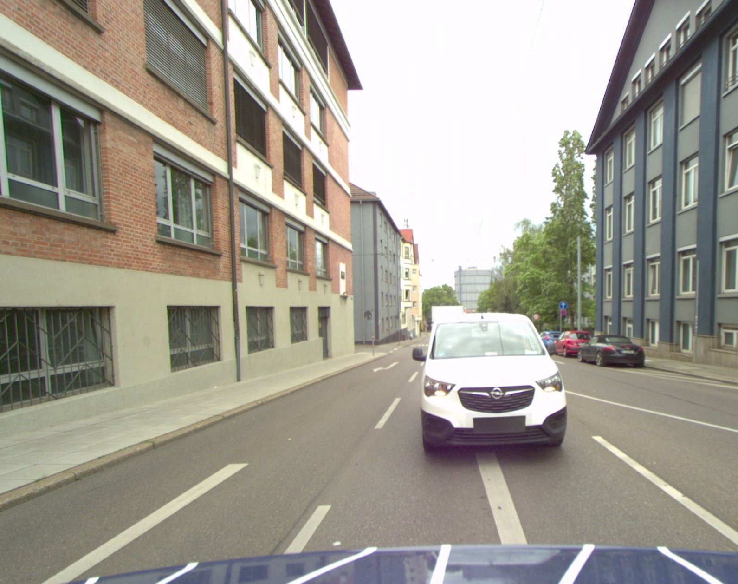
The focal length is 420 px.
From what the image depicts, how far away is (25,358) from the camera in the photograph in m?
7.73

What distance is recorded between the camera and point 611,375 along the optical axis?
13604 millimetres

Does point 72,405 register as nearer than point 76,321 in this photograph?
Yes

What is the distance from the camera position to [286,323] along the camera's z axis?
17833mm

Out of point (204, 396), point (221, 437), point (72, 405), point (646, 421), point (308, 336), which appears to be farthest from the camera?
point (308, 336)

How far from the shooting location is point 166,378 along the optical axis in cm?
1057

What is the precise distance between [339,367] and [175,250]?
997cm

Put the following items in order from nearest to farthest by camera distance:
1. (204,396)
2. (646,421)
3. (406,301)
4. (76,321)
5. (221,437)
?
(646,421) < (221,437) < (76,321) < (204,396) < (406,301)

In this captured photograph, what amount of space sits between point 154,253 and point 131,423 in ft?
12.8

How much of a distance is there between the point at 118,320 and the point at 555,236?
3760cm

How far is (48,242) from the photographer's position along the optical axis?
8148 mm

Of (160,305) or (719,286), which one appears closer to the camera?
(160,305)

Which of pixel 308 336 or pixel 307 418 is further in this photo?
pixel 308 336

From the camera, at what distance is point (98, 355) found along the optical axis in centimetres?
919

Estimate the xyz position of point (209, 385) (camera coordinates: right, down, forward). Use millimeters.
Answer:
(-4138, 2566, 12221)

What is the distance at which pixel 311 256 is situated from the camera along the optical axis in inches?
837

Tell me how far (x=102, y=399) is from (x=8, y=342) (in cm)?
186

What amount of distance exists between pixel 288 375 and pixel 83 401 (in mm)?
8340

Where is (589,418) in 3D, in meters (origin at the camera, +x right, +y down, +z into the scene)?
(3.97, 2.26, 6.83)

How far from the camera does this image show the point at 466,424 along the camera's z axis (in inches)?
172

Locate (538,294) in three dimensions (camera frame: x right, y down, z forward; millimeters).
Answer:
(20593, 196, 48141)

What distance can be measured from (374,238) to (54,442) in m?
35.1

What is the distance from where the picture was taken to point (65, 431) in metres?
7.96
